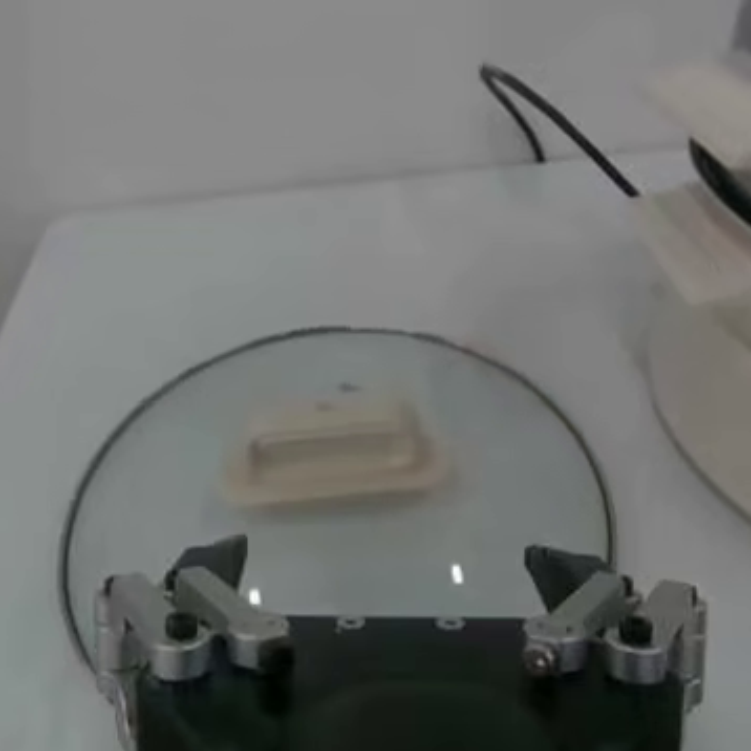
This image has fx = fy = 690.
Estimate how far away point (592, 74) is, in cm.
59.0
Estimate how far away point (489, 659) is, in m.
0.150
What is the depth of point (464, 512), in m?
0.354
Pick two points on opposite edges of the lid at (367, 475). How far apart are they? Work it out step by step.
Physical span ≈ 27.9 cm
Endpoints: (81, 492), (592, 462)
Span in pixels = √((592 − 81)² + (492 − 462)²) = 512 px
